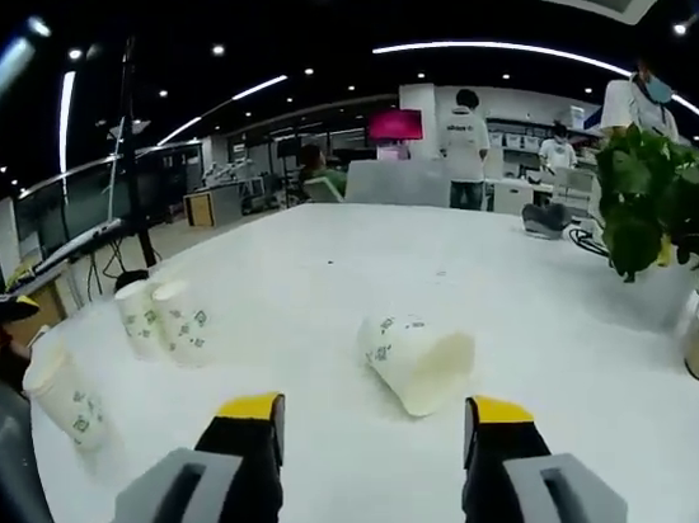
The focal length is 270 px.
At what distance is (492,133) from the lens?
376.4 centimetres

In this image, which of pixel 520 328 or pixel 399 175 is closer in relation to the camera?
pixel 520 328

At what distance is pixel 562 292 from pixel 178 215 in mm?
6740

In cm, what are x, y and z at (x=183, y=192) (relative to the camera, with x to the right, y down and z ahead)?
(-393.9, -164.3, 531.4)

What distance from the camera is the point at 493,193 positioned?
224.9cm

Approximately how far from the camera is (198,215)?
15.744 ft

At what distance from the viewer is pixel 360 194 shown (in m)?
1.111

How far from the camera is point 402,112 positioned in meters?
2.638

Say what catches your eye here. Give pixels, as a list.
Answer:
- potted plant (664, 210)

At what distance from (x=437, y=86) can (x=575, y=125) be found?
273.0 centimetres

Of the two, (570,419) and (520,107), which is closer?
(570,419)

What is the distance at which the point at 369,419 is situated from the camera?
0.614 ft

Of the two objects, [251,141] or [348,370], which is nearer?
[348,370]

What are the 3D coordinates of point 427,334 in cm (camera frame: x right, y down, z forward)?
(5.7, 5.4, 18.8)

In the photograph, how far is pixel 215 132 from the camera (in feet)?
17.503

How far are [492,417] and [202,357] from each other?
28.8cm

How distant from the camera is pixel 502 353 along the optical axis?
0.769 ft

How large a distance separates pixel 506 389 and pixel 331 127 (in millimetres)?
5815
